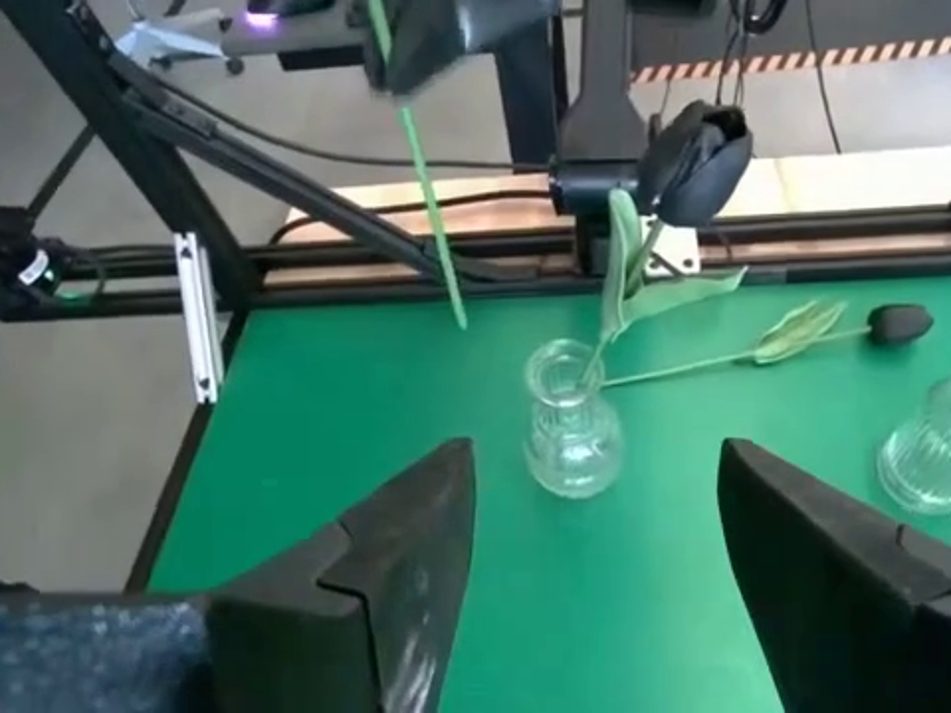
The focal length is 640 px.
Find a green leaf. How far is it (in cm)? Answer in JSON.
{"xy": [805, 323], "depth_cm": 55.0}
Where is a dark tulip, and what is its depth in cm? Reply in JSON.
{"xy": [696, 159], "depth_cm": 21.4}
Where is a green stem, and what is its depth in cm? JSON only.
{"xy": [854, 333], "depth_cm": 54.8}
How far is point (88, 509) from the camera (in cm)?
148.7
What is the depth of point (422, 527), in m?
0.07
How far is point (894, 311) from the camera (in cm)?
51.8
